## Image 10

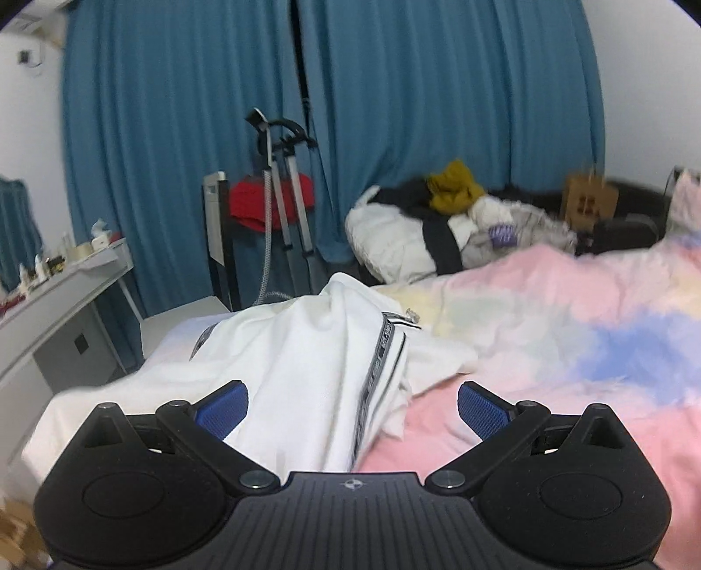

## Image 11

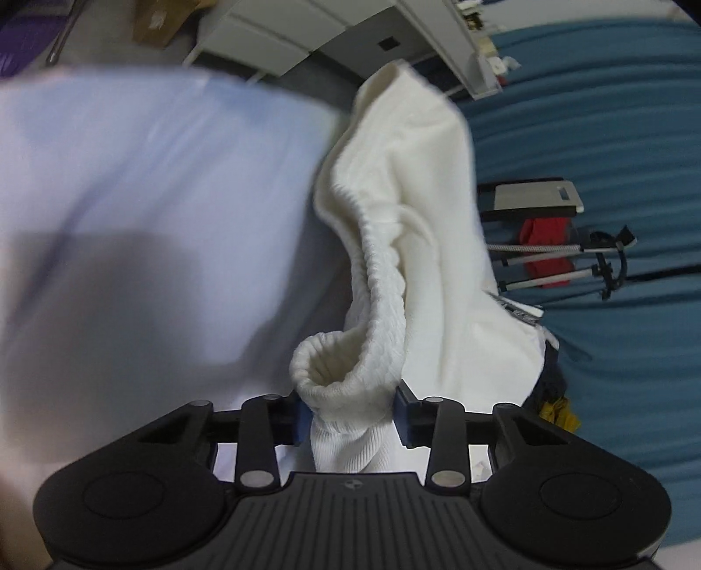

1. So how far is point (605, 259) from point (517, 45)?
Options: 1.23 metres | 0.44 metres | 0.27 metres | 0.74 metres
1.23 metres
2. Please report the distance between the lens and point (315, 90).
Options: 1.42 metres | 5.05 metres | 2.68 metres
1.42 metres
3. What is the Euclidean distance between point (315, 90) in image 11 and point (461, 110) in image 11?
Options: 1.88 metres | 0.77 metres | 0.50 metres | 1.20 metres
0.77 metres
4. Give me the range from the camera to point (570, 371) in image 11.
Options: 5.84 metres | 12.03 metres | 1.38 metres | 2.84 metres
1.38 metres
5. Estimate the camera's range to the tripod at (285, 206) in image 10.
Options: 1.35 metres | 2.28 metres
1.35 metres
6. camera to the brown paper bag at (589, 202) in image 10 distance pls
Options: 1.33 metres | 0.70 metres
1.33 metres
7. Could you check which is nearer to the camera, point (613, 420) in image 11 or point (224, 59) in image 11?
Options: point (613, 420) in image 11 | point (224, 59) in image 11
point (224, 59) in image 11
